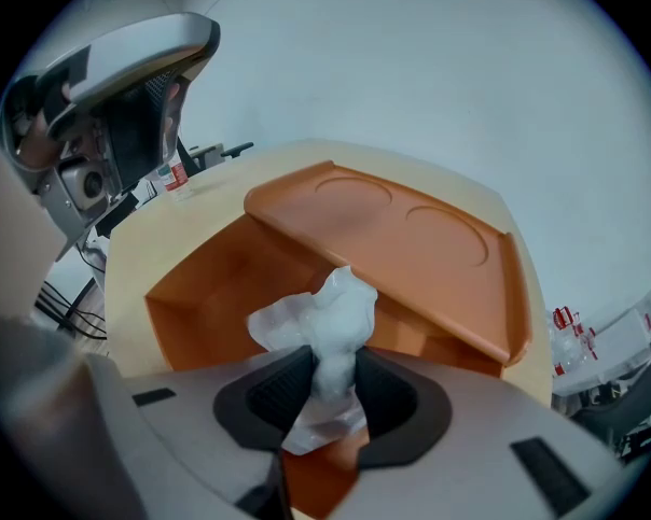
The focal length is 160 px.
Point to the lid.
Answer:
(416,239)

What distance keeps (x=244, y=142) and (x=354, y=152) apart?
3.923 feet

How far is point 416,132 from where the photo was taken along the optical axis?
0.556 meters

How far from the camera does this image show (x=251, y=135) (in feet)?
3.608

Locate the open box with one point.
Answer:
[206,282]

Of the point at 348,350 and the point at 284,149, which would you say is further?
the point at 284,149

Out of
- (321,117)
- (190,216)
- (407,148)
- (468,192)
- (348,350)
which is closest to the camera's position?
(348,350)

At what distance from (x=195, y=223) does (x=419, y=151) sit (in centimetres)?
86.6

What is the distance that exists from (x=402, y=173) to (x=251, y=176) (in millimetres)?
457

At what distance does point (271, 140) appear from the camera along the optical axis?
1040 mm

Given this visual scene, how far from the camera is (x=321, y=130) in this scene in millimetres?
807

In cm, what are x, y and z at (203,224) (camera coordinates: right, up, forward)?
(-22.8, 6.7, 26.2)

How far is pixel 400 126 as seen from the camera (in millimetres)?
578

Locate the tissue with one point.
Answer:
[321,315]

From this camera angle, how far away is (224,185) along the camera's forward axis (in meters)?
0.378

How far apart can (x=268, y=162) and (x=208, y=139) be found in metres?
1.852

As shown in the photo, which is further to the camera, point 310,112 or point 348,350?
point 310,112

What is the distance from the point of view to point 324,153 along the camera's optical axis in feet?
1.883

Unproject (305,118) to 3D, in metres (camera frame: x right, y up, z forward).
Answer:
(-0.126, 0.849, 0.803)

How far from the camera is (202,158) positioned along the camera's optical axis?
1.189 m
